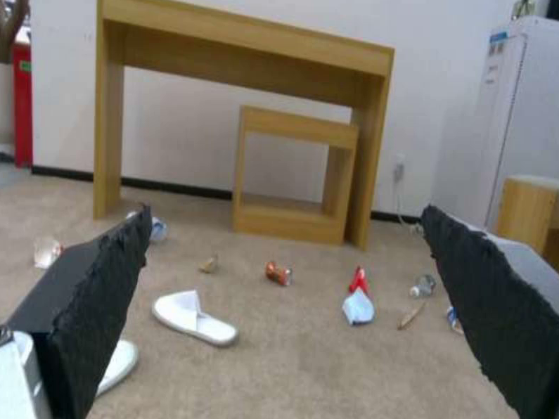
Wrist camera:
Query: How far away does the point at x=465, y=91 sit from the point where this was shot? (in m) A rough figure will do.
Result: Around 2.48 m.
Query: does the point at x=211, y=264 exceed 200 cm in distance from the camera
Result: No.
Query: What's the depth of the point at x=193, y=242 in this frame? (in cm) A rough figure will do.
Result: Around 149 cm.
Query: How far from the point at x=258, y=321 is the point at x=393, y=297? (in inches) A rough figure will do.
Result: Around 24 in.
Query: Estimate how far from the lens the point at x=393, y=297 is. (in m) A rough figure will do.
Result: Around 1.37 m.
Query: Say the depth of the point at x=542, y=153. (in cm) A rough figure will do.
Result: Around 199 cm.
